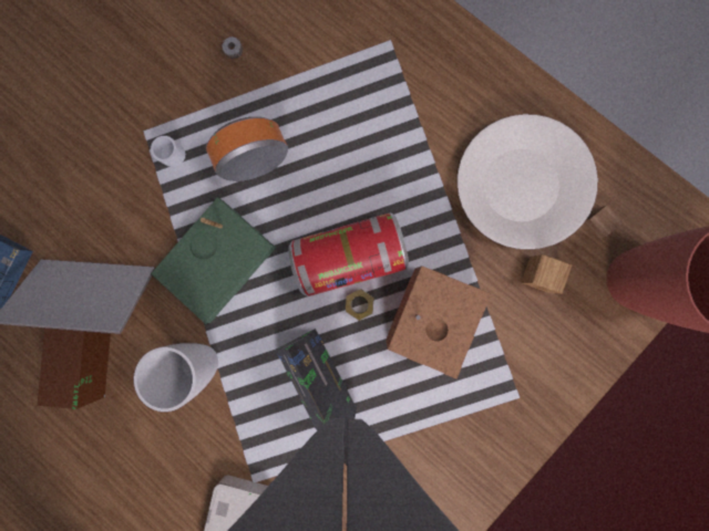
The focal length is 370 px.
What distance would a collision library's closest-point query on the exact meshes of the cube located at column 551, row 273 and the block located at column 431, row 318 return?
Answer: 0.06 m.
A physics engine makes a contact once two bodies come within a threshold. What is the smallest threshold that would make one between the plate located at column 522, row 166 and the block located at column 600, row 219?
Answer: 0.01 m.
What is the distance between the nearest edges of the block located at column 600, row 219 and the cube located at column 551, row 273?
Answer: 0.06 m.
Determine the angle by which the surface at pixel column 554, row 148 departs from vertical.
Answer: 62°.
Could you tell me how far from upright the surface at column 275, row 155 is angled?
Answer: 0°.
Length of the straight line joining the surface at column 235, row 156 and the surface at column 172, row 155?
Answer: 0.12 m.
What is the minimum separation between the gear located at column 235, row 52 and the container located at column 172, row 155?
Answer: 0.13 m.
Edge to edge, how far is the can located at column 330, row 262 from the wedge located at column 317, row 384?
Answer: 0.04 m.
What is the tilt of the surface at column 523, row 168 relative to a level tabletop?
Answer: 0°.
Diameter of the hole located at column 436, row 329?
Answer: 0.02 m.
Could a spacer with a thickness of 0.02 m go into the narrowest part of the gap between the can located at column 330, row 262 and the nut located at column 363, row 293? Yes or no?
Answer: No.
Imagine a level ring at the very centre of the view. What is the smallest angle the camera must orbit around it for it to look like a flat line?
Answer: 86°.
